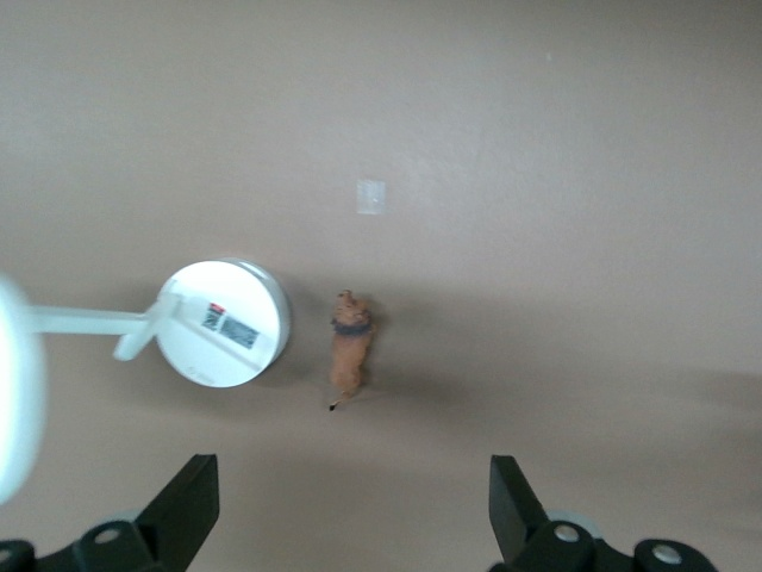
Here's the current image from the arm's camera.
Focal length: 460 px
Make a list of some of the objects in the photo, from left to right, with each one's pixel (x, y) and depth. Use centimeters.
1. white desk lamp: [222, 323], 42.6 cm
2. brown dog figurine: [354, 328], 37.0 cm

